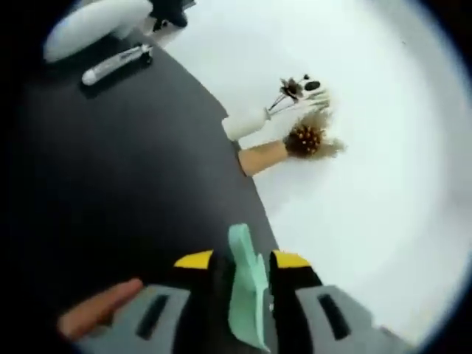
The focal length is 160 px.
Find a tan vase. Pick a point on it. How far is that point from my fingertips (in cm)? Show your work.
Where the fingertips would meet: pixel (240, 238), depth: about 12.4 cm
Tan vase: pixel (258, 158), depth: about 43.4 cm
Ahead = object depth - fingertip depth = 43.4 - 12.4 = 31.0 cm
Right of the fingertips: about 4.6 cm
Down from the fingertips: about -10.9 cm
Total distance = sqrt(ahead^2 + right^2 + down^2) = sqrt(31.0^2 + 4.6^2 + (-10.9)^2) = 33.2 cm
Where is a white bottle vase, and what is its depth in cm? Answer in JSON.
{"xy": [238, 125], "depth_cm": 40.6}
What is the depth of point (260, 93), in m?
0.539
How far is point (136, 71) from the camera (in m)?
0.095
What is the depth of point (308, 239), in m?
0.599
